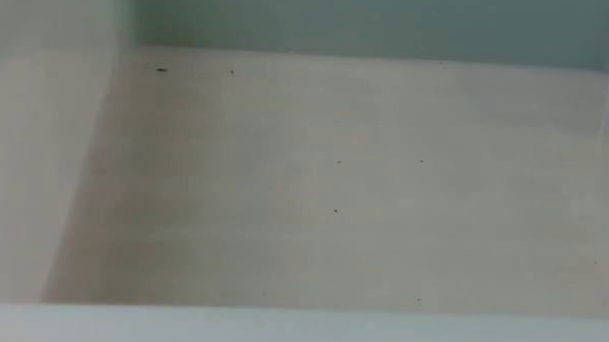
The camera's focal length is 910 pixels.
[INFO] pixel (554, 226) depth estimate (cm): 45.0
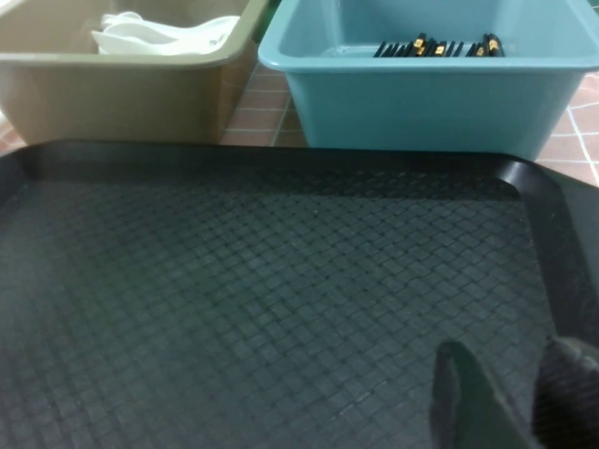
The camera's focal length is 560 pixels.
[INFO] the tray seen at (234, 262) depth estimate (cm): 35.3
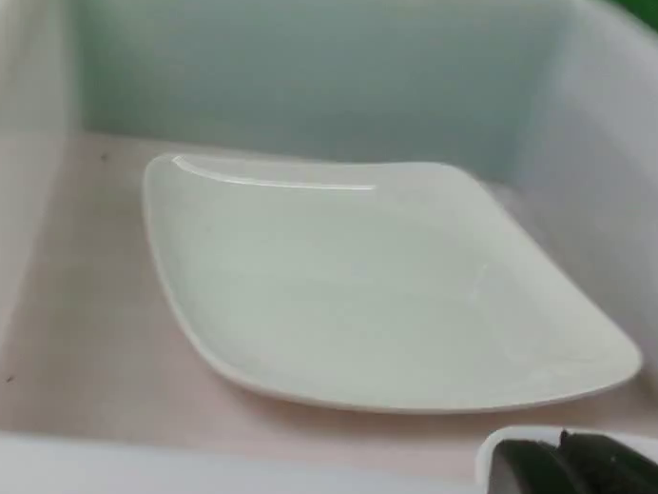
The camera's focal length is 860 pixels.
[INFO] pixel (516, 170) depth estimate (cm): 65.3
